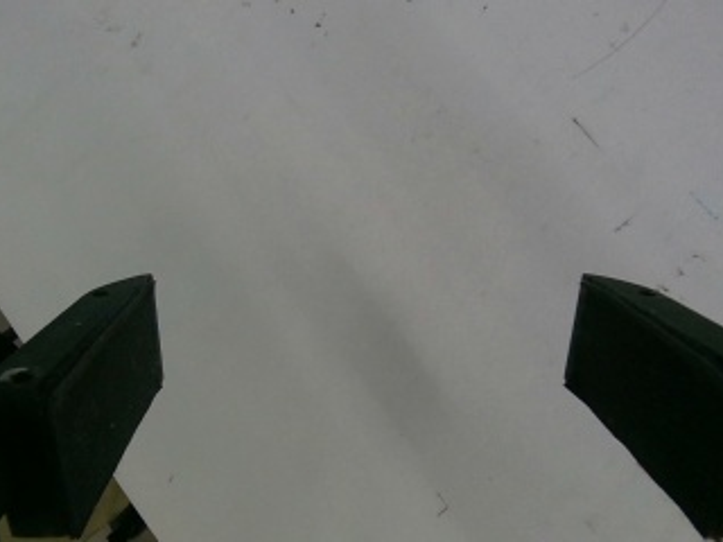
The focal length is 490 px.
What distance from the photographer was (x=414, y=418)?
0.637ft

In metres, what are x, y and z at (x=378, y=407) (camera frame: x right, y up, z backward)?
(0.006, -0.054, -0.195)

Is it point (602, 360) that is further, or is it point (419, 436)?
point (419, 436)

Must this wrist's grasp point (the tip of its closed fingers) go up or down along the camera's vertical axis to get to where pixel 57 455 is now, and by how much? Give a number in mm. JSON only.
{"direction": "down", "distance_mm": 17}

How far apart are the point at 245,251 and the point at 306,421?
73mm

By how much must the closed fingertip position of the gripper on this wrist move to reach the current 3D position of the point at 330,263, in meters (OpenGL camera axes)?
(-0.011, 0.010, -0.088)

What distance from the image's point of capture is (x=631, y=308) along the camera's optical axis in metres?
0.086

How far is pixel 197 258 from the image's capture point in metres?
0.203

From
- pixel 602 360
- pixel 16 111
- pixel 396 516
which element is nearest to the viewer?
pixel 602 360

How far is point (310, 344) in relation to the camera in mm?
198

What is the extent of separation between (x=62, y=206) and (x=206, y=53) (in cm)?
9.4

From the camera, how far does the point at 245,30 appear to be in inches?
8.29

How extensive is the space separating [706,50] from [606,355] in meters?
0.175

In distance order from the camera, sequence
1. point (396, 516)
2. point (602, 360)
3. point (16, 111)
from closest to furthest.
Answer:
point (602, 360) → point (396, 516) → point (16, 111)

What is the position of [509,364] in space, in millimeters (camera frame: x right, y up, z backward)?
(56, -36, -195)

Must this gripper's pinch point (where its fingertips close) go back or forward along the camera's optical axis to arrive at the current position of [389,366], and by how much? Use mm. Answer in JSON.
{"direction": "forward", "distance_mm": 83}

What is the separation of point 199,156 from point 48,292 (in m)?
0.090

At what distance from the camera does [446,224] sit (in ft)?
0.657

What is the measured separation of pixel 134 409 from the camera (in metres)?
0.083

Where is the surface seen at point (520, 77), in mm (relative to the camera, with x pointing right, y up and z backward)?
(64, 78, -204)

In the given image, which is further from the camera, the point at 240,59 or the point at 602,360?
the point at 240,59

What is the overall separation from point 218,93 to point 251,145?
2.9cm

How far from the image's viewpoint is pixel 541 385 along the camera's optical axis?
194 mm

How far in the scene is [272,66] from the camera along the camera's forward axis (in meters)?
0.209

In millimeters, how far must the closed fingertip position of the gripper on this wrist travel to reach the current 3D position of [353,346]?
88

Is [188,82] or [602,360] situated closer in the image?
[602,360]

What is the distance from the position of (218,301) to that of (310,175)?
65 mm
